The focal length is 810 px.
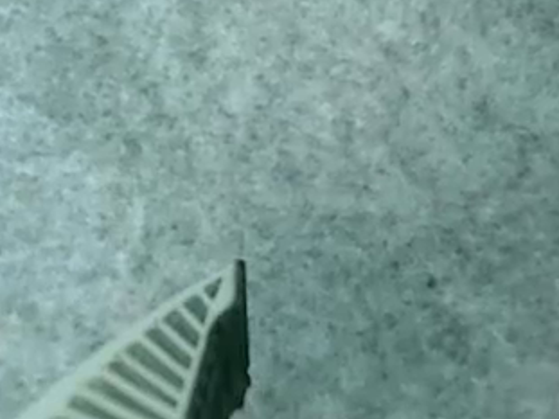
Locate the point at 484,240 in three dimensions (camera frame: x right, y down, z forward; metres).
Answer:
(0.035, 0.005, 0.138)

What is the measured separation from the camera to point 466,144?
0.136m

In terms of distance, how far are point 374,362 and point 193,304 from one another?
0.131ft

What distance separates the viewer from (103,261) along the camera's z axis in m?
0.135

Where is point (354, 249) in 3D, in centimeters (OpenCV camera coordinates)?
(1.3, 0.7, 13.7)

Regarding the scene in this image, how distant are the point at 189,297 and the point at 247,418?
35 mm

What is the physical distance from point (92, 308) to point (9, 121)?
3.3cm

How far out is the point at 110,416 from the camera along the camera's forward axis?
0.311 feet

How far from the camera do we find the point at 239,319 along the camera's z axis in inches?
4.64

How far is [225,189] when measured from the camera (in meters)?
0.135

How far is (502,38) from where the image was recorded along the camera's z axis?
0.134m

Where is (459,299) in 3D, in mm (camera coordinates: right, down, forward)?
(31, 15, 140)

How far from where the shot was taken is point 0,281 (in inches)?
5.30

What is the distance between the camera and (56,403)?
0.316 ft

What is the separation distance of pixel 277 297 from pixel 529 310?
4.4 centimetres

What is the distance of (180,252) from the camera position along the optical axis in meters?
0.136

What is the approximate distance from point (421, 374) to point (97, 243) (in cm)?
5.9
